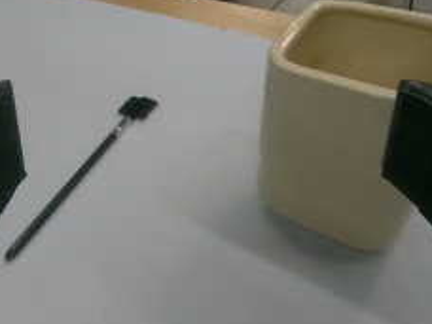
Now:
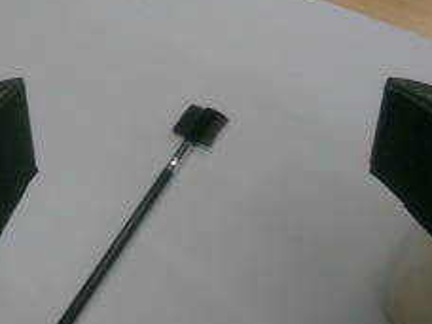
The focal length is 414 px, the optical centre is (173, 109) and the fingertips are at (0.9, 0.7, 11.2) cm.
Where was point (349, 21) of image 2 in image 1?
[249, 41]
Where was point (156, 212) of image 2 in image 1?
[104, 160]
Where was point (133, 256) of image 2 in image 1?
[85, 186]
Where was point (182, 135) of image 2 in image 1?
[124, 113]
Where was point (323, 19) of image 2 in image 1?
[230, 41]
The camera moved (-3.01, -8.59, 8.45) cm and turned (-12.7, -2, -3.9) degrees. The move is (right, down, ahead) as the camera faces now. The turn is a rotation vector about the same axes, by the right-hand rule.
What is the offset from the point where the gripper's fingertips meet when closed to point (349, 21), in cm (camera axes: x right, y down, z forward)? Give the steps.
Match in image 1: (249, 41)
Lens distortion: small
Without the rotation = (249, 41) rotated by (12.7, 2, 3.9) degrees = (277, -53)
Parallax in y = -53 − 21 = -74 px
Pixels from centre = -53 − 109 = -162 px
Depth = (focal length × move down − pixels from centre × move ahead) / parallax = (414 × (-8.59) − (-162) × 8.45) / (-74) = (-3556.26 − (-1368.9)) / (-74) = -2187.36 / (-74) = 29.6 cm
Right of the camera = (x − centre x) × depth / focal length = (349 − 173) × 29.6 / 414 = 12.6 cm
Down from the camera = (y − centre y) × depth / focal length = (21 − 109) × 29.6 / 414 = -6.3 cm
Offset = (right, down, depth) − fingertips = (12.6, -6.3, 29.6) − (0.9, 0.7, 11.2) = (11.7, -7.0, 18.4) cm
Is that point where the fingertips would close? no
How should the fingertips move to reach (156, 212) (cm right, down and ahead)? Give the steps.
Match in image 1: (104, 160)
Lens distortion: small
Without the rotation = (104, 160) rotated by (12.7, 2, 3.9) degrees = (119, 64)
Parallax in y = 64 − 212 = -148 px
Pixels from centre = 64 − 109 = -45 px
Depth = (focal length × move down − pixels from centre × move ahead) / parallax = (414 × (-8.59) − (-45) × 8.45) / (-148) = (-3556.26 − (-380.25)) / (-148) = -3176.01 / (-148) = 21.5 cm
Right of the camera = (x − centre x) × depth / focal length = (156 − 173) × 21.5 / 414 = -0.9 cm
Down from the camera = (y − centre y) × depth / focal length = (212 − 109) × 21.5 / 414 = 5.3 cm
Offset = (right, down, depth) − fingertips = (-0.9, 5.3, 21.5) − (0.9, 0.7, 11.2) = (-1.8, 4.6, 10.3) cm
Is that point where the fingertips would close? no
